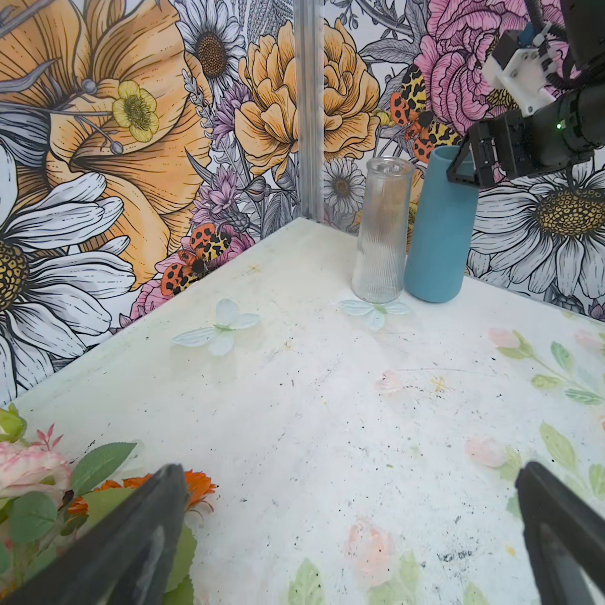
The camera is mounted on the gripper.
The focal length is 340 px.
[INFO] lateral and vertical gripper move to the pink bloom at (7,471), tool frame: 10.3 in left and 5.7 in down
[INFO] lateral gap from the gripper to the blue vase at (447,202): 5.4 in right
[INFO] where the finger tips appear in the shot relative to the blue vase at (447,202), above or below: below
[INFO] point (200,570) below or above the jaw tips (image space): below
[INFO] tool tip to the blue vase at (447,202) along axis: 16.2 in
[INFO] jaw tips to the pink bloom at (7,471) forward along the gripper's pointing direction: 4.6 in
